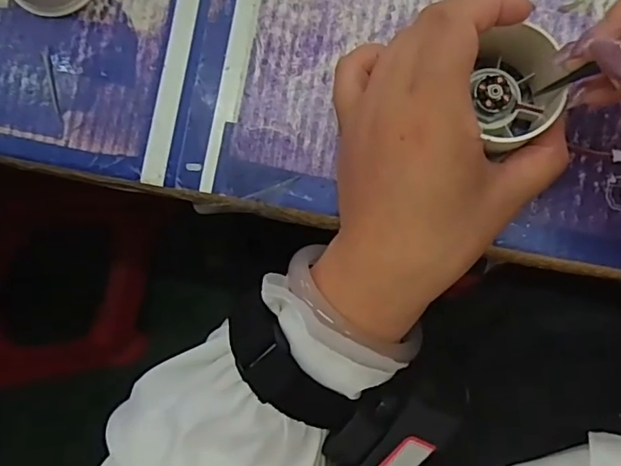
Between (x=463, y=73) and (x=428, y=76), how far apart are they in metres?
0.013

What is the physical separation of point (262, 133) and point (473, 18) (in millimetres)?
123

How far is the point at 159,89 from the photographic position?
0.279 m

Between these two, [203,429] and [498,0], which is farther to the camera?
[203,429]

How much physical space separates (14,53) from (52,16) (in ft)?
0.094

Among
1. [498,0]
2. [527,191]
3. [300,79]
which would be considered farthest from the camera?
[300,79]

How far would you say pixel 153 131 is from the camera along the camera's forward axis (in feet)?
0.921

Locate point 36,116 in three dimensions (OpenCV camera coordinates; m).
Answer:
(-0.143, -0.062, 0.291)

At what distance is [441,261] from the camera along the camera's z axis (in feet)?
0.695

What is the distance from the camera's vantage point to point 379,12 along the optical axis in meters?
0.260

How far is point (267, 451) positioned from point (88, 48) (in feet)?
0.717

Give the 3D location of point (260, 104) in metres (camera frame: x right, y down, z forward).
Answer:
(-0.025, -0.066, 0.273)

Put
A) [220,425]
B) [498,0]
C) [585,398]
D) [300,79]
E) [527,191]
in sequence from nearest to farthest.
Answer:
[498,0]
[527,191]
[220,425]
[300,79]
[585,398]

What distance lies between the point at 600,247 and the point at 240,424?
0.602 ft

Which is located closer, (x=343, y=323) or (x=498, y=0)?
(x=498, y=0)

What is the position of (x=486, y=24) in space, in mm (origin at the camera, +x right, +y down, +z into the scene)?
(66, -78, 190)

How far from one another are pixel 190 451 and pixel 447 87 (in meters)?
0.187

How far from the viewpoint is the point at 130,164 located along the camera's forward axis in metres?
0.284

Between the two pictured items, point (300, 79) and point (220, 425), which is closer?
point (220, 425)

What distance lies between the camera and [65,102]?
0.944 ft

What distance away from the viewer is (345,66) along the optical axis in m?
0.243

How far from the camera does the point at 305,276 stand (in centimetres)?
23.6

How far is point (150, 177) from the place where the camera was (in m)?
0.279
